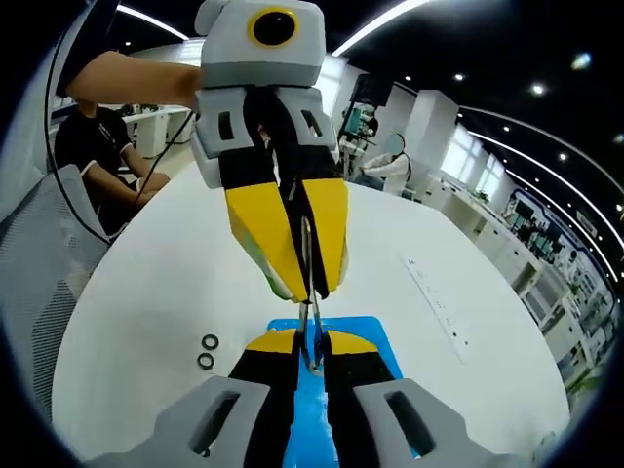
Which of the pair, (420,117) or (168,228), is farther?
(420,117)

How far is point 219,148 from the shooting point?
79mm

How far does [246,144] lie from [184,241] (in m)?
0.28

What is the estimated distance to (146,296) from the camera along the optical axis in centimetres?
18.6

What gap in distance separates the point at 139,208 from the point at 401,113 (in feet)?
16.22

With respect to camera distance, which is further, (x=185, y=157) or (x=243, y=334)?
(x=185, y=157)

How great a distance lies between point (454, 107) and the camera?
2882 mm

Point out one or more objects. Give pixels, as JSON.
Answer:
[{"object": "container", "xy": [351, 331]}]

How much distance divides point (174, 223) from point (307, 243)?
0.34 m

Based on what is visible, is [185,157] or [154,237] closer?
[154,237]

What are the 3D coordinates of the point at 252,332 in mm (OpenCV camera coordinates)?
(-70, 106, 208)

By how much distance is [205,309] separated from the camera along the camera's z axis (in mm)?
210

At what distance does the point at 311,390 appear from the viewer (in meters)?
0.17

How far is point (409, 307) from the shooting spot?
312mm

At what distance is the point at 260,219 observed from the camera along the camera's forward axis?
77mm

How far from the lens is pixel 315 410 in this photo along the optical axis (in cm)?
14.8

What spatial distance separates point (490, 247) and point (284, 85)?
2.67 m

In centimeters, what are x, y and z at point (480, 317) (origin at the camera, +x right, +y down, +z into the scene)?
(37.9, 18.0, 33.1)
